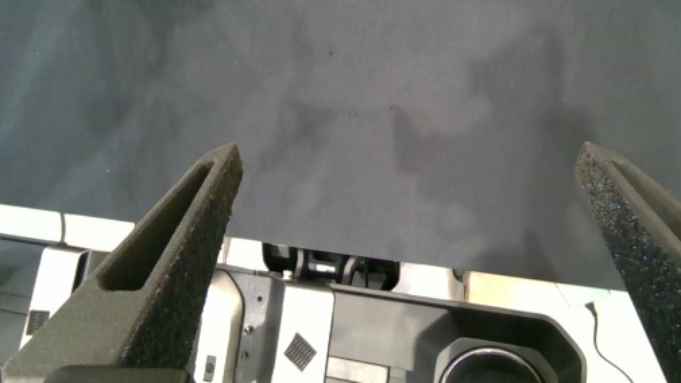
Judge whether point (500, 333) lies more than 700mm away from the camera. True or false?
false
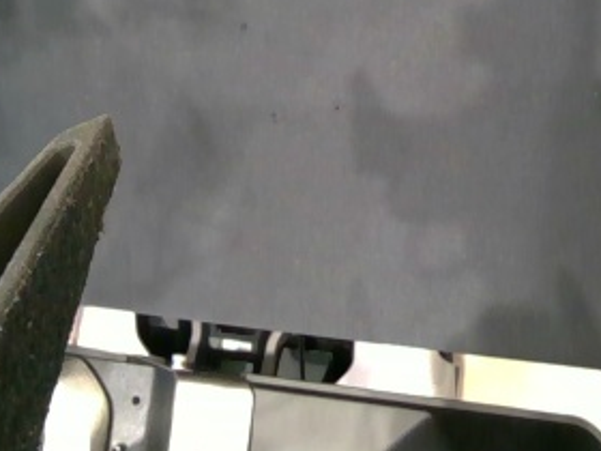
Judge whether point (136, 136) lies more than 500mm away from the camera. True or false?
false
